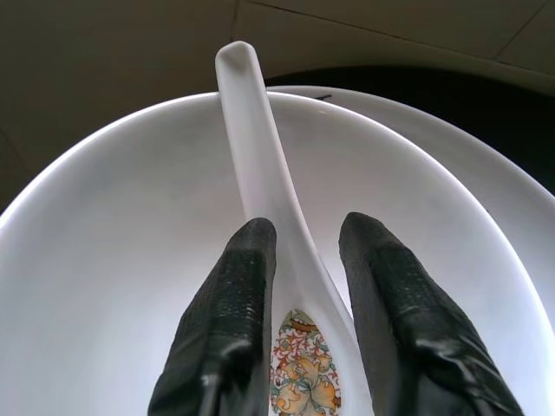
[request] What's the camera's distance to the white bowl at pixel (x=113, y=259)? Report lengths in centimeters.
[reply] Its depth is about 12.8 centimeters.
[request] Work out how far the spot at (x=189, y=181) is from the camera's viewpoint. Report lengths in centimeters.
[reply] Around 14.0 centimeters.
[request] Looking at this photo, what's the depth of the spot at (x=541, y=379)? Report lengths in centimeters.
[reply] It's about 10.9 centimeters away.
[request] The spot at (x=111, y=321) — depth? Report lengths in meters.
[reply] 0.126 meters from the camera.
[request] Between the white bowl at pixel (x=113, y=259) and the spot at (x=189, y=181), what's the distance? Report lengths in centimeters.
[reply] Around 4.0 centimeters, point to point.
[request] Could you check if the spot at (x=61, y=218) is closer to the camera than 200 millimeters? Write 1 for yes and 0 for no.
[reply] 1
